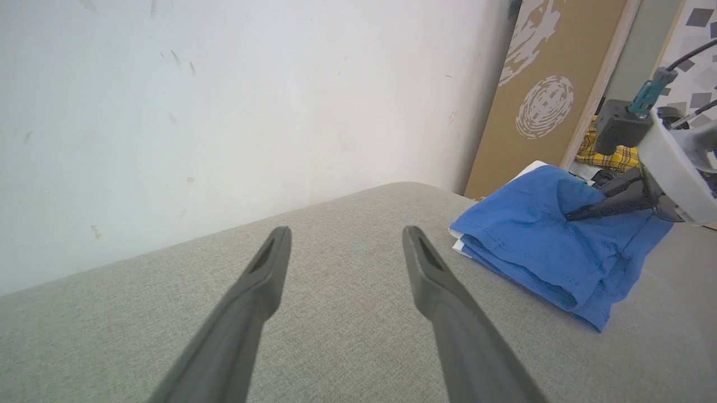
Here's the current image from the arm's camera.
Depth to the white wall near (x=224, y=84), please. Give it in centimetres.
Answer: The white wall near (x=224, y=84) is at a depth of 40 cm.
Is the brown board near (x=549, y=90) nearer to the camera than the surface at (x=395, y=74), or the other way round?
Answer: In this photo, of the surface at (x=395, y=74) and the brown board near (x=549, y=90), the one closer to the camera is the surface at (x=395, y=74).
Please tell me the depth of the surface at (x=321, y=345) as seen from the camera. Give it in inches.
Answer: The range from the camera to the surface at (x=321, y=345) is 8 in.
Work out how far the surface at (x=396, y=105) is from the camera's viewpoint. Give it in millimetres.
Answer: The distance between the lens and the surface at (x=396, y=105) is 673 mm.
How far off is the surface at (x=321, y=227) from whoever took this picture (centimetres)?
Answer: The surface at (x=321, y=227) is at a depth of 34 cm.
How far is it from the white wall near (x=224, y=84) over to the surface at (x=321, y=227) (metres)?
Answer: The Euclidean distance from the white wall near (x=224, y=84) to the surface at (x=321, y=227) measures 0.26 m.
